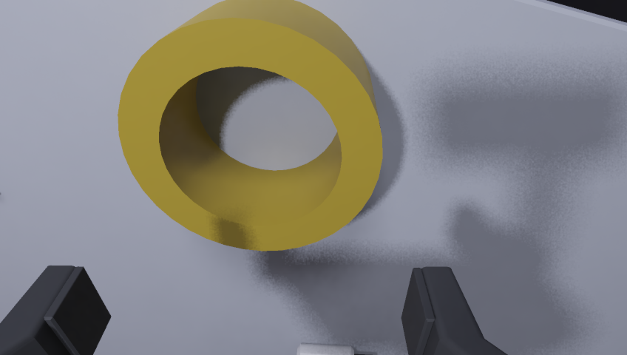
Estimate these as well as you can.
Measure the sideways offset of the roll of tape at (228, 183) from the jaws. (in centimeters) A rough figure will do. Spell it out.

three centimetres to the left

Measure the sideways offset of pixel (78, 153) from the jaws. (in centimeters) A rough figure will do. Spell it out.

twelve centimetres to the left

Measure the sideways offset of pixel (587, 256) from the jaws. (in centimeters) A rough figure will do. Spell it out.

nineteen centimetres to the right

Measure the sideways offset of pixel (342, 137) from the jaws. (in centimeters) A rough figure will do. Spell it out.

three centimetres to the right

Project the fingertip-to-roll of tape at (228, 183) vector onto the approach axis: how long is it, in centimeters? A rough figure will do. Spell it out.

nine centimetres

